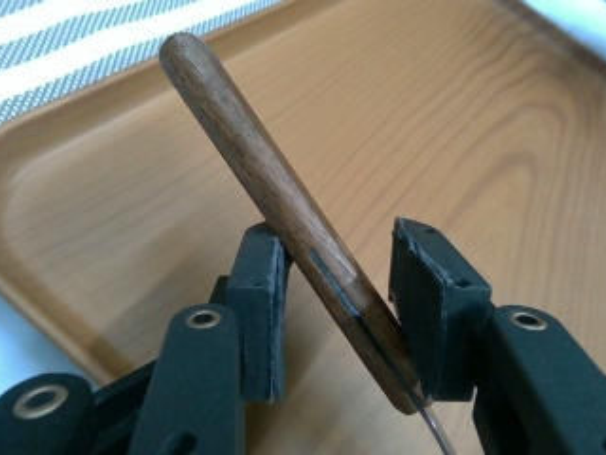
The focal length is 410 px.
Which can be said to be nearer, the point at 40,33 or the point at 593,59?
the point at 40,33

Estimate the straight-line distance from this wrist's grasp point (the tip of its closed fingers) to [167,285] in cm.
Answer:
4.9

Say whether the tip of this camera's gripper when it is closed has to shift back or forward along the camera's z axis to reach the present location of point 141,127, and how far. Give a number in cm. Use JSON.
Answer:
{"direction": "forward", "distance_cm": 2.8}

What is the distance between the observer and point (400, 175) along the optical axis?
0.575ft

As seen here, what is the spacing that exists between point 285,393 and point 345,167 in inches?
3.57

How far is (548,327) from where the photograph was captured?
0.07m

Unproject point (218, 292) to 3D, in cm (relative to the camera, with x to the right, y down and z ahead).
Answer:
(-1.7, 1.3, 8.2)

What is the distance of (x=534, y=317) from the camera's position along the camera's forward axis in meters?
0.07

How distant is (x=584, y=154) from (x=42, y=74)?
0.28m

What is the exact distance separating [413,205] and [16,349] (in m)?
0.14

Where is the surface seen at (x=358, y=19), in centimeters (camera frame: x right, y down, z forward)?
(3.2, -11.8, 23.2)

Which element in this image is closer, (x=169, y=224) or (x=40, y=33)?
(x=169, y=224)

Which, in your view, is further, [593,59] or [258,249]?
[593,59]

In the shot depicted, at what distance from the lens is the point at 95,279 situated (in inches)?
4.34

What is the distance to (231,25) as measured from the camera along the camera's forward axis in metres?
0.17

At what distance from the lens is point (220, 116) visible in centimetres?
8.3

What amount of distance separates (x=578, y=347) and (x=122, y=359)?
0.10m

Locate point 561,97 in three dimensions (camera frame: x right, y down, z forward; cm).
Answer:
(17.3, -8.7, 27.3)

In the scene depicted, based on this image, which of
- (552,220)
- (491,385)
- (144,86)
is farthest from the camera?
(552,220)

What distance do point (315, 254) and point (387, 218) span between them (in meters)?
0.08

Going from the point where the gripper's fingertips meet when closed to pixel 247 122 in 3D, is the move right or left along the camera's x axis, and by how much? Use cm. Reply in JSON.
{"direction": "left", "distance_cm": 2.1}

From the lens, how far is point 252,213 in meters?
0.14

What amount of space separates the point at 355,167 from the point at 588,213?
0.442ft

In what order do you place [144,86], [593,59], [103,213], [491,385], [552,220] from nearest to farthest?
[491,385] → [103,213] → [144,86] → [552,220] → [593,59]

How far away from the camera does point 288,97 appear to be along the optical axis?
177 millimetres

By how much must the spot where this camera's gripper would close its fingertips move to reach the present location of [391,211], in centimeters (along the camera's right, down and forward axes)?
(2.5, -1.4, 4.9)

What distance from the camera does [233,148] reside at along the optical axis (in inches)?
3.29
